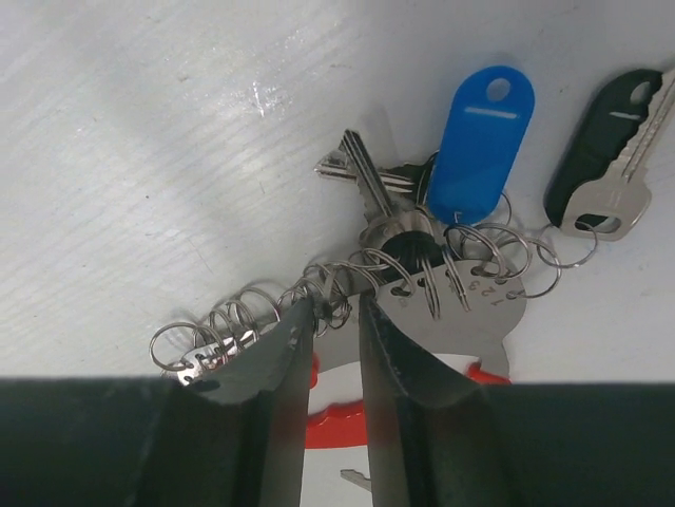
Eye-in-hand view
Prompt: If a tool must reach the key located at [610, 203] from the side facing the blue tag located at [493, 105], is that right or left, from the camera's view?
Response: Left

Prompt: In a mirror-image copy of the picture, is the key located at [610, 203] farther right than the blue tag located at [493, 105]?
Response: No

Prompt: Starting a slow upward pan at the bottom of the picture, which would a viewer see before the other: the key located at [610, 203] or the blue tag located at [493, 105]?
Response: The key

